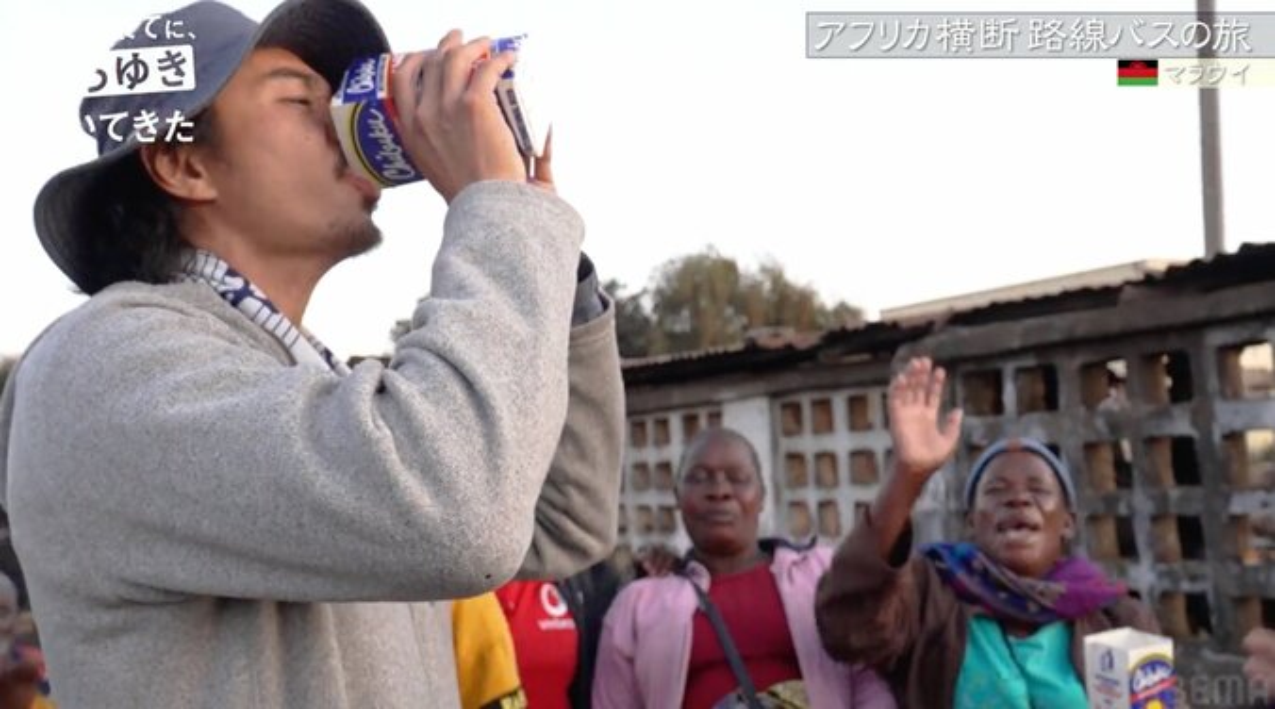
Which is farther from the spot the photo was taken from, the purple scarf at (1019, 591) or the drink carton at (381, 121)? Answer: My answer is the purple scarf.
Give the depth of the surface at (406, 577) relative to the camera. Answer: That's 156.1 centimeters.
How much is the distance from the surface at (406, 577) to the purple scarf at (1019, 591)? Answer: About 218.6 centimeters, straight-line.
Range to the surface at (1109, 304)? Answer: Maybe 423.4 centimeters.
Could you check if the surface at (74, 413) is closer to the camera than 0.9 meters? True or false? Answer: false
